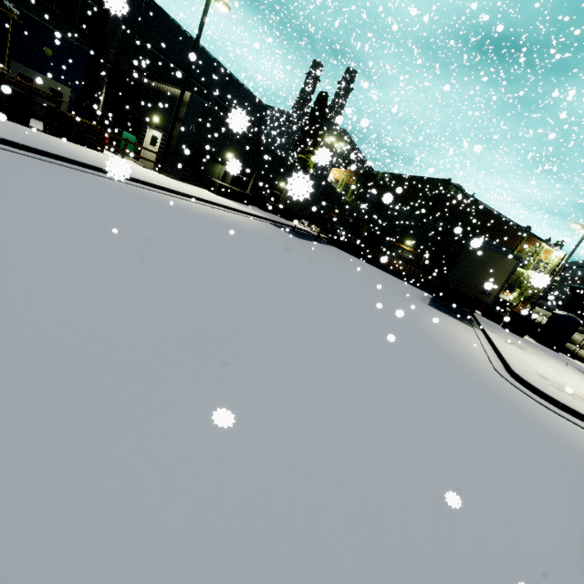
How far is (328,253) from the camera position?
1992cm

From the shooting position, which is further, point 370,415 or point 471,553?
point 370,415

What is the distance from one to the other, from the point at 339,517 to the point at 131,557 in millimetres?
1487

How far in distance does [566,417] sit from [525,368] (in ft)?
9.42

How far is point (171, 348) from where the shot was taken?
339 cm

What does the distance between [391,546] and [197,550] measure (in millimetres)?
1506

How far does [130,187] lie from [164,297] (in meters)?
9.35

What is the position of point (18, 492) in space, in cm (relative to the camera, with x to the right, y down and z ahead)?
(-153, 112, 164)

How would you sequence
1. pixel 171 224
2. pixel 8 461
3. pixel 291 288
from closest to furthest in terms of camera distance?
1. pixel 8 461
2. pixel 291 288
3. pixel 171 224

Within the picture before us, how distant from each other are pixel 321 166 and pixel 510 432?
5244 cm

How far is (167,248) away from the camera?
657cm

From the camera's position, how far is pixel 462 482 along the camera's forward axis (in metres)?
3.37

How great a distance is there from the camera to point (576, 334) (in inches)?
997

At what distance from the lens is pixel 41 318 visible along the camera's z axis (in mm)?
2947

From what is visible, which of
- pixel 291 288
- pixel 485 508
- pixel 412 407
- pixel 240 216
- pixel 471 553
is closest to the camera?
pixel 471 553

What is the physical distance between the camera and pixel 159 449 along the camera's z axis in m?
2.21

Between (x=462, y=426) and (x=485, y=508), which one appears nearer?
(x=485, y=508)

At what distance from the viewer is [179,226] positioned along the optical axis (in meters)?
8.91

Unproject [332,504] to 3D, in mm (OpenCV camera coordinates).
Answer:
(333, 1741, 2396)

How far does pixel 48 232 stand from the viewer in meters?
4.79

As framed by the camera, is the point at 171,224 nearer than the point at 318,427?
No

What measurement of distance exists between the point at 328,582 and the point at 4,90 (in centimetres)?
1000

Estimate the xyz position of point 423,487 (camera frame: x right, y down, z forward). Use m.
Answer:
(1.36, 2.02, 3.02)
